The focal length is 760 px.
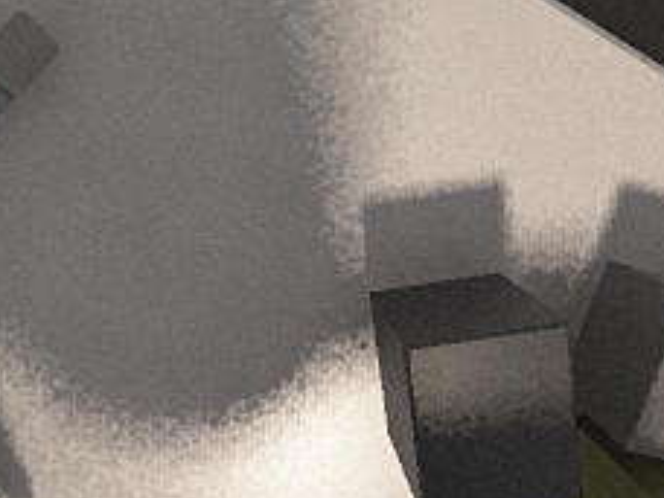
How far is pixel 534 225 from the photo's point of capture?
0.563ft

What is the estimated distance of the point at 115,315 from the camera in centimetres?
16.5

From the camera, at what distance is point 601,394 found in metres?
0.16

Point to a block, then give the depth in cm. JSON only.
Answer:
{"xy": [479, 397], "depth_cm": 13.5}

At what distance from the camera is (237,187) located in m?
0.16

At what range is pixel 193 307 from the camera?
16.7cm

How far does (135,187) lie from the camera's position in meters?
0.16
